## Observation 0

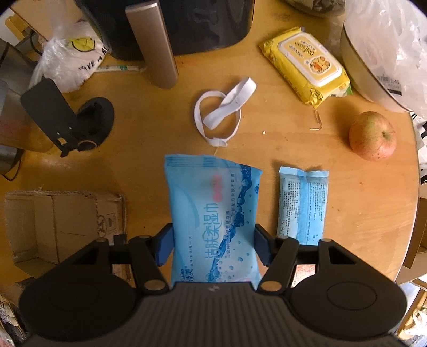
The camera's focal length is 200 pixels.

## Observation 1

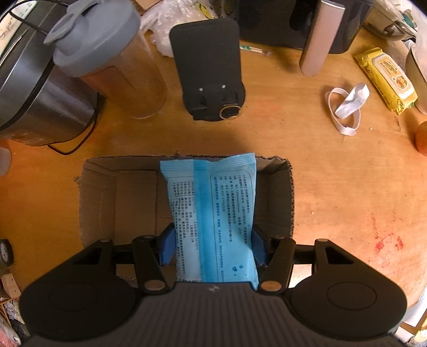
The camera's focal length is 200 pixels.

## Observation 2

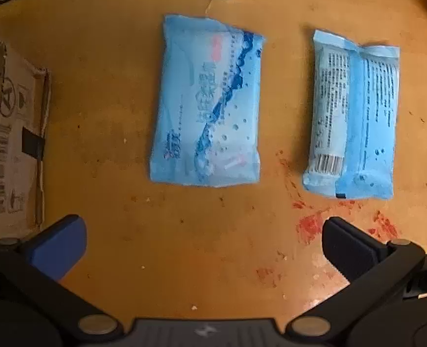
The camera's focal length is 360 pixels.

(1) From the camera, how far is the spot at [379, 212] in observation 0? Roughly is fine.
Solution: About 0.24 meters.
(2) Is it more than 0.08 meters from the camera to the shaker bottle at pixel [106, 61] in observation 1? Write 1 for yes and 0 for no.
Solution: 1
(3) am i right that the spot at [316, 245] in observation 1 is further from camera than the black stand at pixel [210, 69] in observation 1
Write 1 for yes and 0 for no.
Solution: 0
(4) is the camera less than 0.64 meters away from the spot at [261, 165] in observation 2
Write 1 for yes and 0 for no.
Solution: 1
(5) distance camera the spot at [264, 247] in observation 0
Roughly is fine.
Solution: Somewhere near 0.10 meters.
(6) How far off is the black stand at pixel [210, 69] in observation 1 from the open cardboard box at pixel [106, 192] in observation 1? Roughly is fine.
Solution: About 0.20 meters.
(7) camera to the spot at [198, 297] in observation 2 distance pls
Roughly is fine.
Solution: Around 0.27 meters.
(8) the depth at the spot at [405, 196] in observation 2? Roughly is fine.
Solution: Maybe 0.27 meters.
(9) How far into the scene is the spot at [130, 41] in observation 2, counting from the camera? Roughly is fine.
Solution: Approximately 0.27 meters.
